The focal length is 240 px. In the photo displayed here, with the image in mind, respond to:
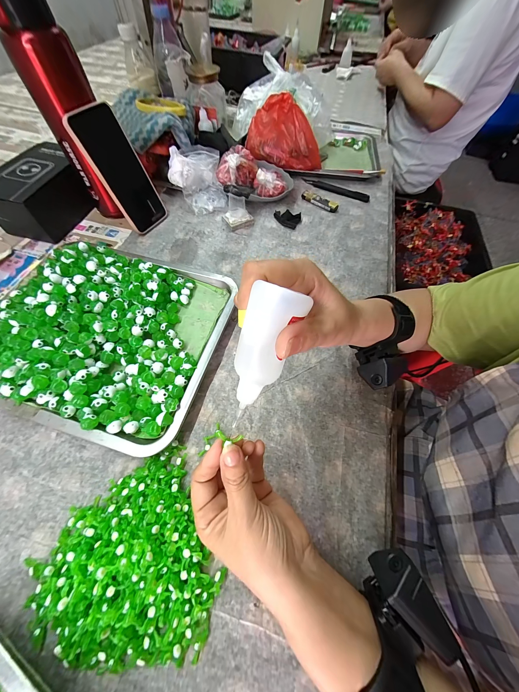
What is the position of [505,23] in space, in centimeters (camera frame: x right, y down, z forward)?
(56.8, -74.6, 54.7)

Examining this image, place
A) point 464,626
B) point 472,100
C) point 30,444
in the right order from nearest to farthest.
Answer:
point 464,626 < point 30,444 < point 472,100

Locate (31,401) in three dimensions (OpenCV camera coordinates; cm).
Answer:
(-25.6, 6.3, 26.5)

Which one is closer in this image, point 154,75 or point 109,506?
point 109,506

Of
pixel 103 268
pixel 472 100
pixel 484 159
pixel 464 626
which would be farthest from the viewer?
pixel 484 159

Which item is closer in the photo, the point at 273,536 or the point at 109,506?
the point at 273,536

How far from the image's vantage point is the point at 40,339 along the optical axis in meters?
0.287

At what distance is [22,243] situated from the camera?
41.0 centimetres

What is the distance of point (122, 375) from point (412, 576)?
333 mm

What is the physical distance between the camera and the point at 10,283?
37.2 centimetres

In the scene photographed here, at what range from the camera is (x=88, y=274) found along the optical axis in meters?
0.338

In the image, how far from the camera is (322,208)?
0.476 metres

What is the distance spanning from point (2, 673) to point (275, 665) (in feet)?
0.646

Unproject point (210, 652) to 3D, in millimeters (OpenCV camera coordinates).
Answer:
(-40, 249, 193)

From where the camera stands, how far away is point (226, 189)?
41.1 centimetres

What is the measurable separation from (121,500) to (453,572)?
12.62 inches

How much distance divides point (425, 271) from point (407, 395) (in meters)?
0.514

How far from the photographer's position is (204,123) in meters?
0.514

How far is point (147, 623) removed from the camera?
0.191 metres

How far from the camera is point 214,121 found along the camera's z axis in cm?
53.2

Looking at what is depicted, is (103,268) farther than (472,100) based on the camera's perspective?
No

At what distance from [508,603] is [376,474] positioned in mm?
110

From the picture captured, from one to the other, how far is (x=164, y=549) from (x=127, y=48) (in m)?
0.839
